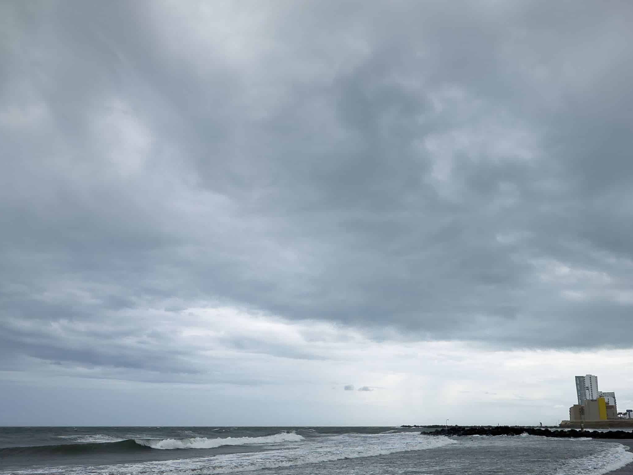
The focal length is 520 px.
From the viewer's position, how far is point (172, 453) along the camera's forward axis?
1676 inches

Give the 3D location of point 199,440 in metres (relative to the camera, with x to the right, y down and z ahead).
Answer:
(-12.61, 23.54, 59.45)

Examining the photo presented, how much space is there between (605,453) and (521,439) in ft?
117

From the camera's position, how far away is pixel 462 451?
3788 centimetres

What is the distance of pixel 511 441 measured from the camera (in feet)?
199

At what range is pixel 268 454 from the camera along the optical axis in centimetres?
3485

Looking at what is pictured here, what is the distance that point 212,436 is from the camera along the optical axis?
76.9 m

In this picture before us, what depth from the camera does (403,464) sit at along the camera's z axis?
25578 millimetres

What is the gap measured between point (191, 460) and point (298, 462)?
301 inches

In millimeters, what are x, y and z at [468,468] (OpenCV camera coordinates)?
(7274, 11121, 22944)

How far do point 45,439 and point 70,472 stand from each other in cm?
4606

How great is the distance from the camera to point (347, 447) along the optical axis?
4398cm

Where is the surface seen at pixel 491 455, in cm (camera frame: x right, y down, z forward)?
(1171, 1466, 3184)

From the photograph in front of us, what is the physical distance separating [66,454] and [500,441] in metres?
46.5

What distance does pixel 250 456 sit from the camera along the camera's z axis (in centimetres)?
3360

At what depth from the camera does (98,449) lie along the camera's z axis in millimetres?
45429
